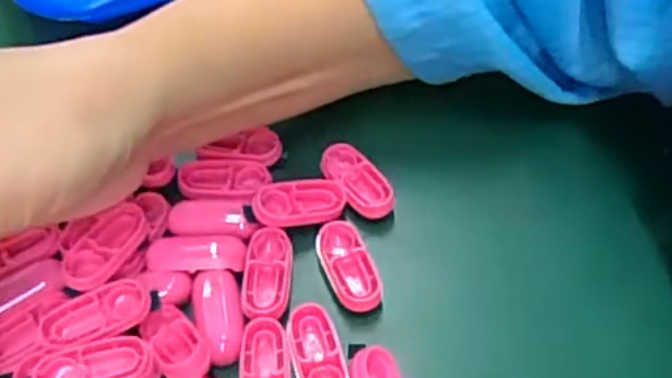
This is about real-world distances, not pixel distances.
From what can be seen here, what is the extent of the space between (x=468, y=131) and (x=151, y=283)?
0.451 feet

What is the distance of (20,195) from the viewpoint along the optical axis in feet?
0.655

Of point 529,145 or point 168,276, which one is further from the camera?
point 529,145

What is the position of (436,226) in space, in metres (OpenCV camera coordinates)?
(0.041, 0.015, 0.306)

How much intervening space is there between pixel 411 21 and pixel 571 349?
0.462ft

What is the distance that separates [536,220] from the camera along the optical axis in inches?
11.62

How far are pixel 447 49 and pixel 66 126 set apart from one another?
13.4cm

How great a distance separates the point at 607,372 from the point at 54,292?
0.665 feet

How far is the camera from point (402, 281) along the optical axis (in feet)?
1.013

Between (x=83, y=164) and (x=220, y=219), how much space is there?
0.068 metres

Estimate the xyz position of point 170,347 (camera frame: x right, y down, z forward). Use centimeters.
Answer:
(-5.3, 5.1, 24.4)

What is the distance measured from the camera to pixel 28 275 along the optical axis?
0.260 metres

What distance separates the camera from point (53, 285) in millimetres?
257

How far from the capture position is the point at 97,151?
0.213 meters

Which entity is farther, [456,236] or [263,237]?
[456,236]

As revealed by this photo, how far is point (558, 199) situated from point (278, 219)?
4.36 inches

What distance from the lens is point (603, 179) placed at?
11.31 inches

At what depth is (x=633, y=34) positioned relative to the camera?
24.9 centimetres

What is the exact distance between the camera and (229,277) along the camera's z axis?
0.257 metres

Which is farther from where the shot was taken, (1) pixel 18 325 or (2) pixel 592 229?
(2) pixel 592 229

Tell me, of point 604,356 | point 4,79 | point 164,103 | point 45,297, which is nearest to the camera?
point 4,79

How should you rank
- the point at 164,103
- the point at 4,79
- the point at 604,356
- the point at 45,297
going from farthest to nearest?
1. the point at 604,356
2. the point at 45,297
3. the point at 164,103
4. the point at 4,79

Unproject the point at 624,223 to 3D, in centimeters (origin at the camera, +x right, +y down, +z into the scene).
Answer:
(10.9, 1.3, 28.1)
